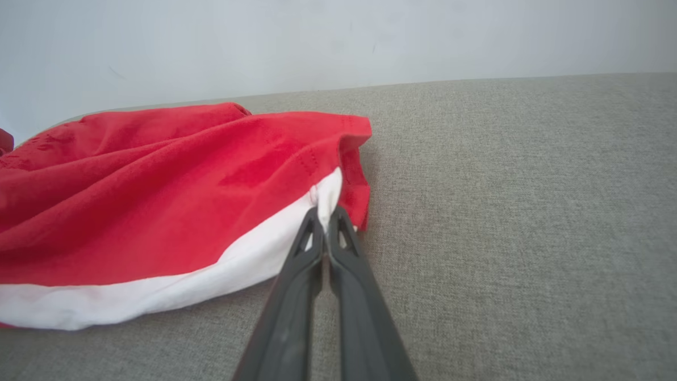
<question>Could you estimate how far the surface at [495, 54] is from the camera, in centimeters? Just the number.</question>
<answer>40.1</answer>
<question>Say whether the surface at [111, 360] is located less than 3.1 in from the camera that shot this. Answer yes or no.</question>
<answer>no</answer>
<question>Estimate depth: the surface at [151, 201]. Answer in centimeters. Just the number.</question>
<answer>16.6</answer>
